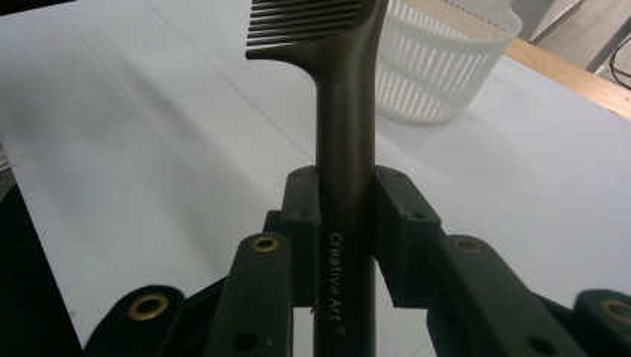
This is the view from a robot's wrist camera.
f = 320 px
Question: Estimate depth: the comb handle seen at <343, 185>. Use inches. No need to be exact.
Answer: 3

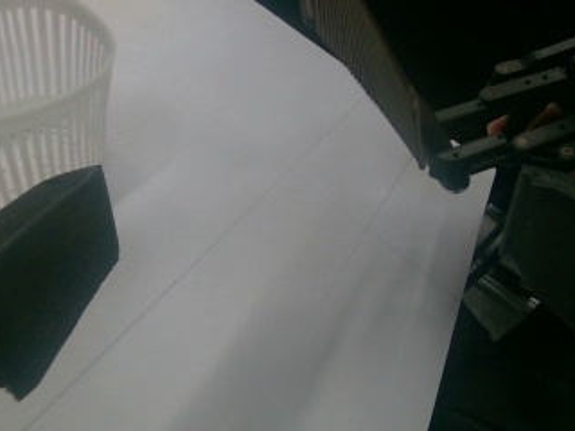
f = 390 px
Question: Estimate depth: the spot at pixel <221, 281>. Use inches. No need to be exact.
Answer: 11

